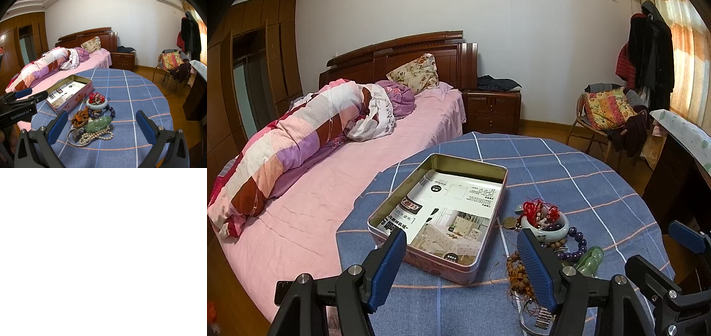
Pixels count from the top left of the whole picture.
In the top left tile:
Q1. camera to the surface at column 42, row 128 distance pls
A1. about 5.5 cm

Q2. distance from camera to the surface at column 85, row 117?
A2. about 22.8 cm

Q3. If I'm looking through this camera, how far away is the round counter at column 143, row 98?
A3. about 28.8 cm

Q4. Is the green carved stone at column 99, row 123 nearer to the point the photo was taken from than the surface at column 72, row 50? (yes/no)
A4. yes

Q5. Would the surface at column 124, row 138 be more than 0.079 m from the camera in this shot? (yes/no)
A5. yes

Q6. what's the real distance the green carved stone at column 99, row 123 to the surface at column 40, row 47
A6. about 332.6 cm

